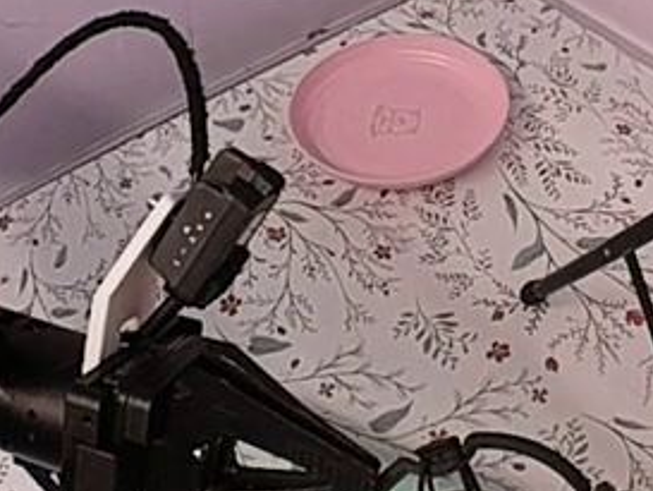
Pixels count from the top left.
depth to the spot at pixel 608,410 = 53 cm
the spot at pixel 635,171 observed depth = 66 cm
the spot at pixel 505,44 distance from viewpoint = 79 cm
